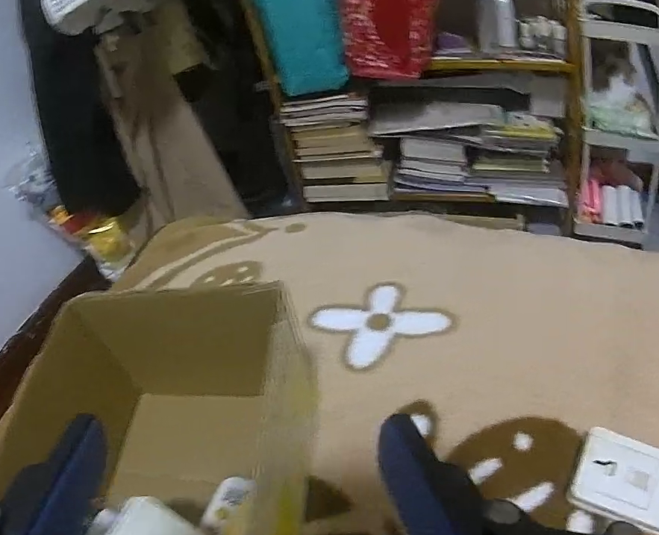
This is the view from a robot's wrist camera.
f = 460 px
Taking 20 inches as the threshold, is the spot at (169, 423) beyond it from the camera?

nope

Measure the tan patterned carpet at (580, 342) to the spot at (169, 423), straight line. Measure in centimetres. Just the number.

30.7

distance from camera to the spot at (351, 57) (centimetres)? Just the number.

85.8

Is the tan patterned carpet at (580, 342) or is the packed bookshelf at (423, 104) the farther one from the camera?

packed bookshelf

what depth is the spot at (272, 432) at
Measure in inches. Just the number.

7.0

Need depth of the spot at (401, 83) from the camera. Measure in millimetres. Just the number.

980

